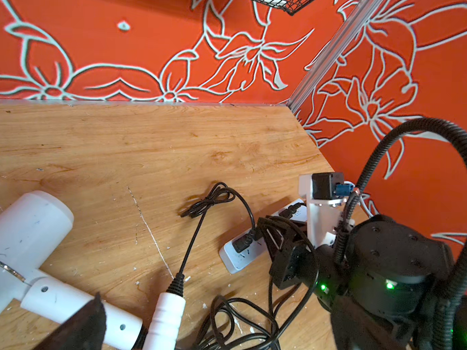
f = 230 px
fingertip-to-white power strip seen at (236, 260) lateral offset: right 0.032 meters
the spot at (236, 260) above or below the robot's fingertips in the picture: above
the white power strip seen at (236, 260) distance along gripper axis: 0.208 meters
